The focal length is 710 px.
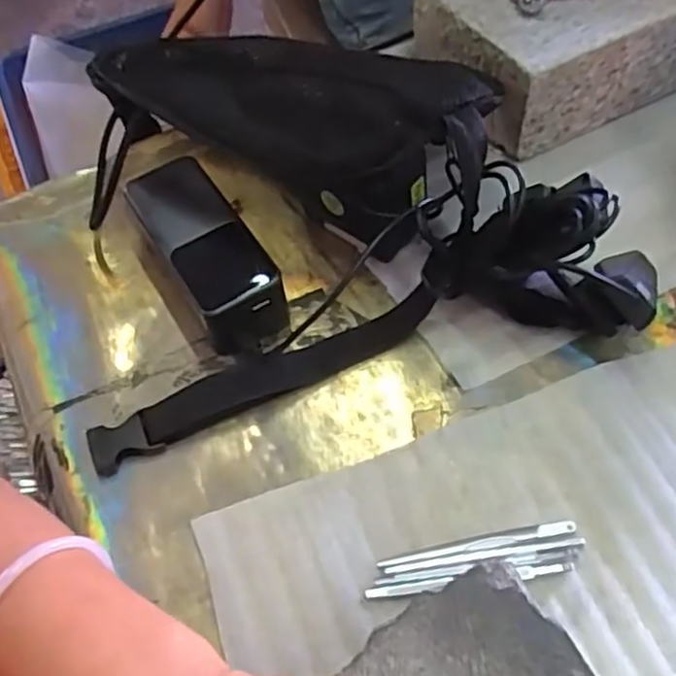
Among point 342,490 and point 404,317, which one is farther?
point 404,317

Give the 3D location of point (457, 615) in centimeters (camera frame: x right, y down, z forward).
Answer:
(5.1, 11.7, 29.9)

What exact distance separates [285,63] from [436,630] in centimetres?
35.3

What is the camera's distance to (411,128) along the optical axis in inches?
15.65

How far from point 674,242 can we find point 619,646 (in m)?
0.262

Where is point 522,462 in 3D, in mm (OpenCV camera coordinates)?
(102, 69, 392)

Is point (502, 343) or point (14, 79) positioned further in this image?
point (14, 79)

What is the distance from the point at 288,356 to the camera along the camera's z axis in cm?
43.4

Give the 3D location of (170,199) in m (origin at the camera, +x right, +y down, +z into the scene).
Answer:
(-0.109, -0.090, 0.462)

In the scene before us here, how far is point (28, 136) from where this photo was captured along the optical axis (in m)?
0.973

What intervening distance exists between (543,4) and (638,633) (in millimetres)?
397

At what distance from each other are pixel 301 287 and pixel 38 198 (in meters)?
0.221

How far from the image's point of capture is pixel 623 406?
398mm

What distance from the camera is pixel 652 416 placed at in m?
0.395

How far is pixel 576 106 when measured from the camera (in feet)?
1.650

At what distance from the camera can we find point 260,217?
1.699 feet

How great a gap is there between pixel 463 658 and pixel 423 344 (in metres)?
0.195

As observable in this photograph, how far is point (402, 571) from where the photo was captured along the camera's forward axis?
36.4cm

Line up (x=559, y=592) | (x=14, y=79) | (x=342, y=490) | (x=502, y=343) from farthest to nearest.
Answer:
(x=14, y=79), (x=502, y=343), (x=342, y=490), (x=559, y=592)

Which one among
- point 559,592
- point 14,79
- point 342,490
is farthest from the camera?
point 14,79

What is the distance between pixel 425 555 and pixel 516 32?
1.139 ft

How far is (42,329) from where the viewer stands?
0.469 m
